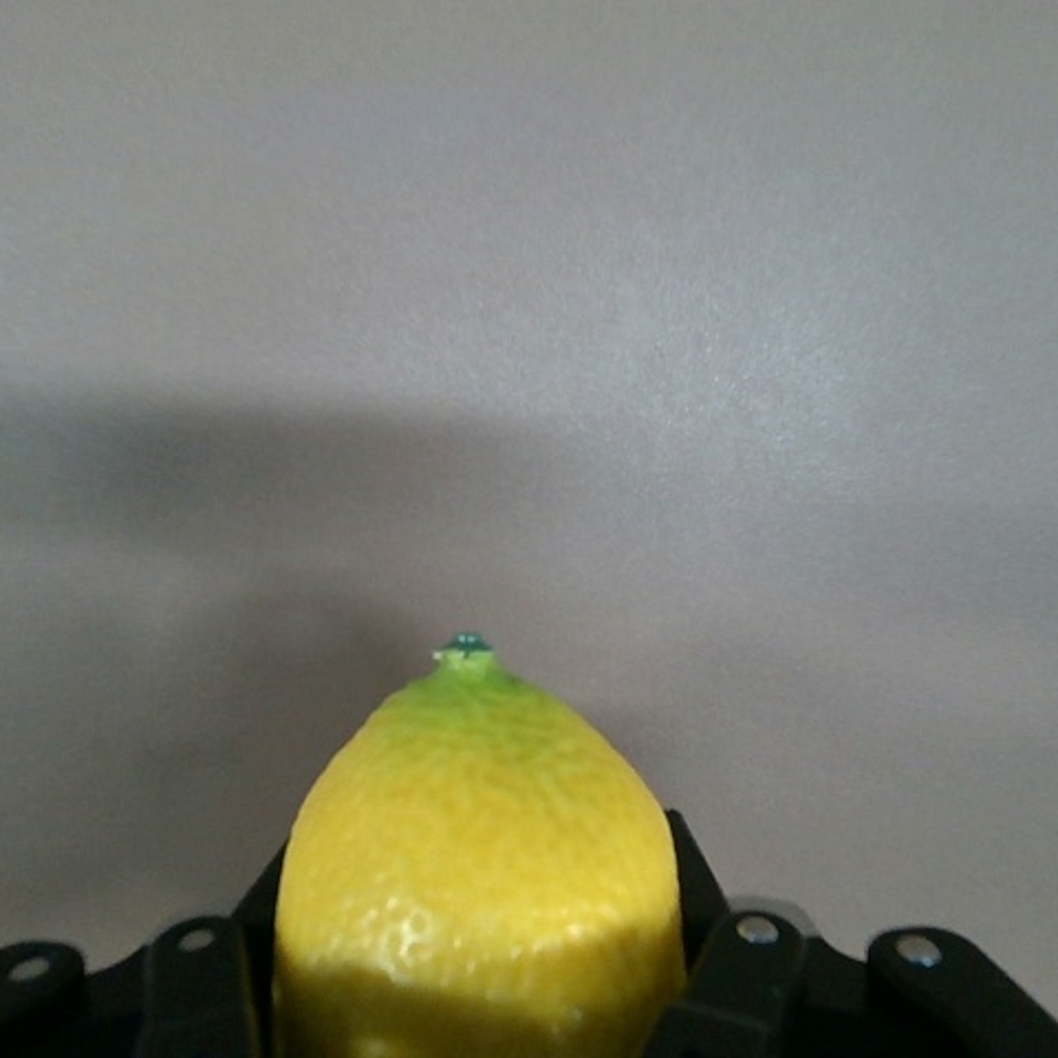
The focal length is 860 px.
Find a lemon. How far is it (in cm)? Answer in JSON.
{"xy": [481, 891], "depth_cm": 10.2}
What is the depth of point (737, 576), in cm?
21.2
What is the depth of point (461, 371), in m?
0.200
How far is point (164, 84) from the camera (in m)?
0.187
